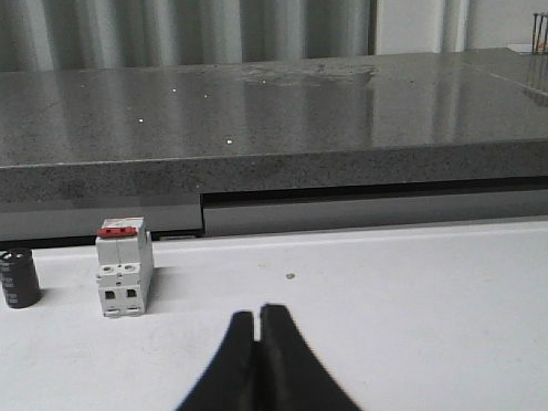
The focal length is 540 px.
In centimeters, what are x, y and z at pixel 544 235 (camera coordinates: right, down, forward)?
(28.0, 3.1, 58.0)

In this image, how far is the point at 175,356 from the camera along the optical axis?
0.414 m

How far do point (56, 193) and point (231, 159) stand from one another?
17.9 cm

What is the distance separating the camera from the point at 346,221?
600 mm

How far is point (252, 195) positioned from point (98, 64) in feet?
2.036

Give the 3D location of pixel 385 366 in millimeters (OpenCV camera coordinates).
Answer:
(80, 117, 400)

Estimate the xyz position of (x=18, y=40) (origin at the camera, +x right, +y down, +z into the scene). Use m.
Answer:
(-0.488, -0.315, 1.026)

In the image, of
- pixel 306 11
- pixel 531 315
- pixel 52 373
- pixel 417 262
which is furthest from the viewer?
pixel 306 11

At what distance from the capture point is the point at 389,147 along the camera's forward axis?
555 mm

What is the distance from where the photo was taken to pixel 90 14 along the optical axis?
1.017 metres

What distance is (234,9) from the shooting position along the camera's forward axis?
1008 mm

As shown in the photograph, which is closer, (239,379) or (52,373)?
(239,379)

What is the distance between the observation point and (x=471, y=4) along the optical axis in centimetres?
106.5

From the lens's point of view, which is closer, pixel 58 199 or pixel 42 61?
pixel 58 199

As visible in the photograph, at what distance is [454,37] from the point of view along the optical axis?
108.3cm

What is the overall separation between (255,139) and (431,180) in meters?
0.190

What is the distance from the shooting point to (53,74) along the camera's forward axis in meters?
0.986

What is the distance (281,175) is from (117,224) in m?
0.173

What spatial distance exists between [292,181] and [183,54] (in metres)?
0.592

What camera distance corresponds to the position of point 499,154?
0.564 meters

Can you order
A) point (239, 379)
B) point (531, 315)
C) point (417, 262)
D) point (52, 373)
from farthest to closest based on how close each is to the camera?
point (417, 262), point (531, 315), point (52, 373), point (239, 379)

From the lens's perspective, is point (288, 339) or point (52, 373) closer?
point (288, 339)

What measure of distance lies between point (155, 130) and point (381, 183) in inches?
10.48
